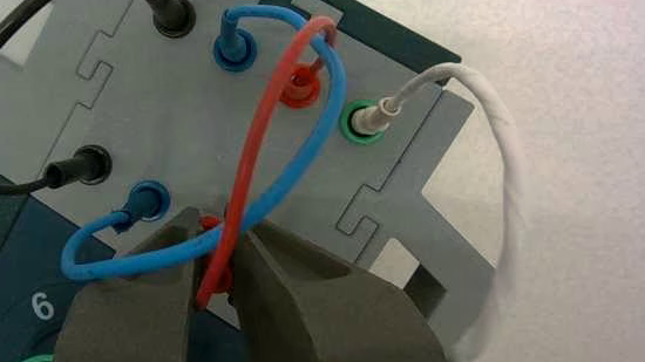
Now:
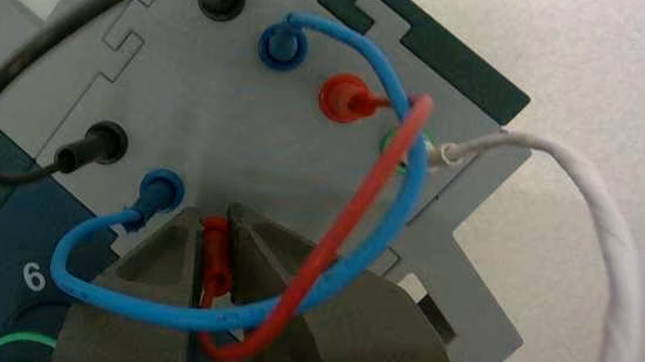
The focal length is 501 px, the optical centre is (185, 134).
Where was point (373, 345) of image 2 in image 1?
on the gripper
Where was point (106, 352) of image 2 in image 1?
on the gripper
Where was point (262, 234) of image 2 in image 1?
on the gripper
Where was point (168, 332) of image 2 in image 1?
on the gripper
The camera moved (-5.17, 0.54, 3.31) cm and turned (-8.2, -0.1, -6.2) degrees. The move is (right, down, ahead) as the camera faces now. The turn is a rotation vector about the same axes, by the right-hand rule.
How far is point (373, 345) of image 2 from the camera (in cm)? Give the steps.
In image 1: it moves with the camera, so can't triangulate
Depth: about 7.2 cm
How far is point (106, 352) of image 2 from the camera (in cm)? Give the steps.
In image 1: it moves with the camera, so can't triangulate
Depth: about 7.0 cm
